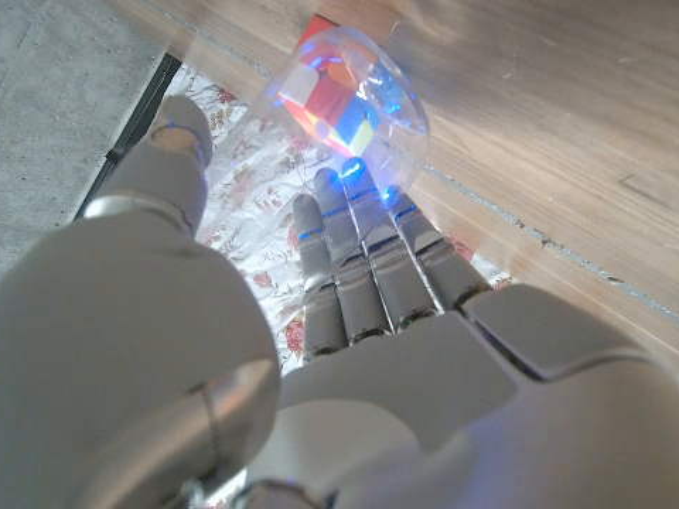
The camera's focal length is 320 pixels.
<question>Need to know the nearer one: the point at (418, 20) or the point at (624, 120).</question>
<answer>the point at (624, 120)</answer>
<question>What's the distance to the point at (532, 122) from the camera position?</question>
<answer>roughly 14.9 cm</answer>
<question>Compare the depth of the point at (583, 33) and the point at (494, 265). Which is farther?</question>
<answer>the point at (494, 265)</answer>
